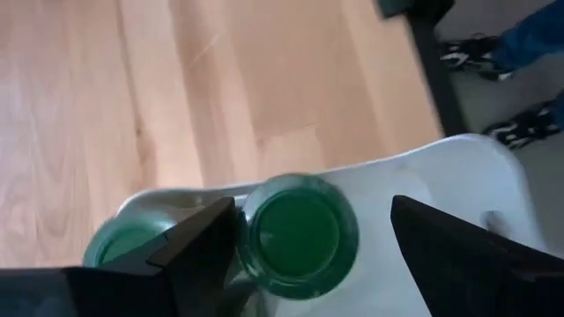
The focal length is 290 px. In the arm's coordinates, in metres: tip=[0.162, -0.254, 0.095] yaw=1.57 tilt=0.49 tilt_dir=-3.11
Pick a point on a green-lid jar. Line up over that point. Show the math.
Green-lid jar: at (298, 233)
Spot straight below the gripper: (310, 211)
Gap right in the picture ≈ -0.005 m
Gap up in the picture ≈ -0.007 m
Picture right, in the arm's axes = (cos(yaw), sin(yaw)) = (cos(1.57), sin(1.57)) = (0.001, 1.000)
Picture up, in the arm's axes = (-sin(yaw), cos(yaw)) = (-1.000, 0.001)
Move = gap right * picture right + gap up * picture up = -0.005 * (0.001, 1.000) + (-0.007) * (-1.000, 0.001) = (0.007, -0.005) m
New position = tip + move = (0.162, -0.254) + (0.007, -0.005) = (0.169, -0.259) m
Distance to move = sqrt(0.007^2 + (-0.005)^2) = 0.009 m
Lined up to begin with (within 0.02 m)? 0.009 < 0.02, so yes
